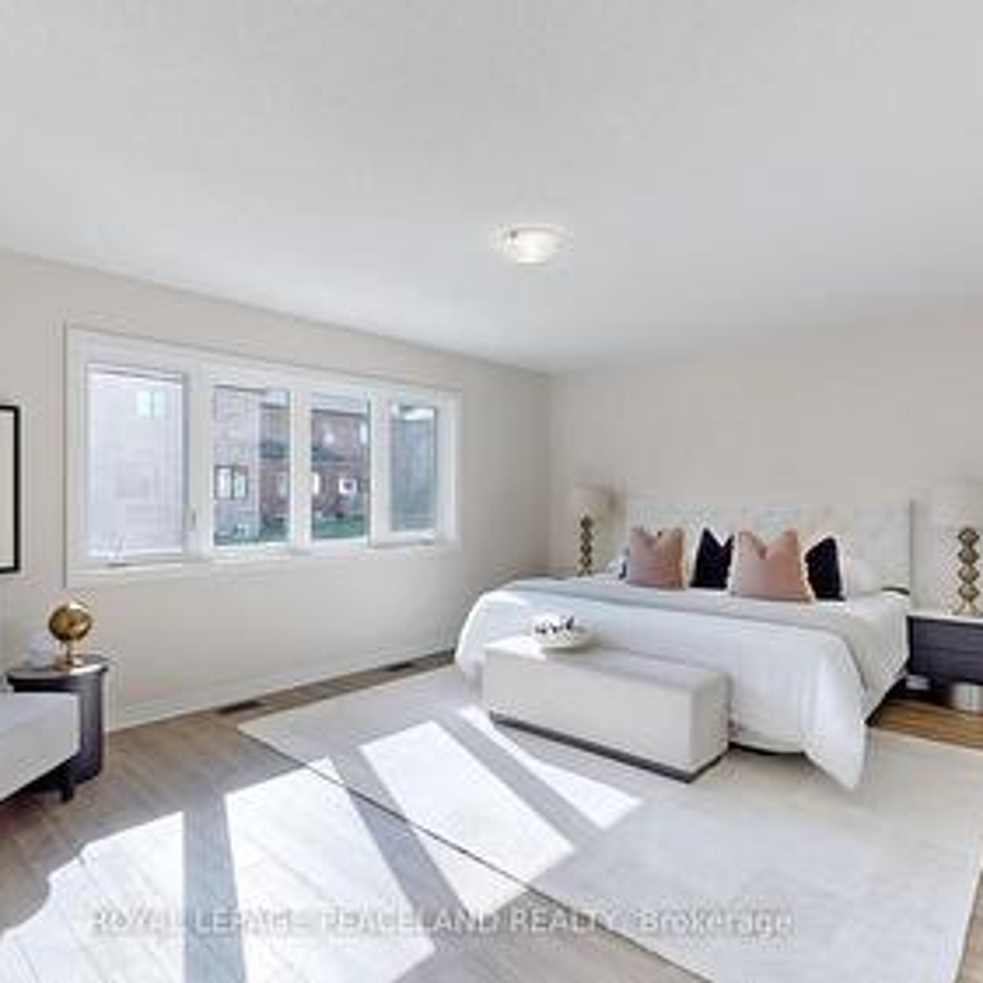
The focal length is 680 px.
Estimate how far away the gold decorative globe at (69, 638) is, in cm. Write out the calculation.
Opposite edges: (68, 600), (68, 669)
Real span ≈ 30.0 cm
Span in pixels = 669 − 600 = 69 px
Depth = focal length × real span ÷ span in pixels = 680 × 30.0 ÷ 69 = 295.7 cm
